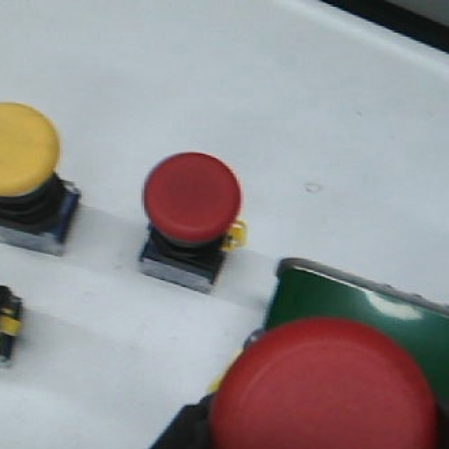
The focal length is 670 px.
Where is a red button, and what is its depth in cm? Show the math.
Position in the image: (323, 415)
Edges: (212, 440), (434, 440)
Size in the image = 434 − 212 = 222 px
Physical size ≈ 3.8 cm
Depth = focal length × physical size / size in the image = 670 × 3.8 / 222 = 11.5 cm
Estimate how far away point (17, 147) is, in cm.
25.2
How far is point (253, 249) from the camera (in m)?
0.339
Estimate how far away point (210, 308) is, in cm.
32.5
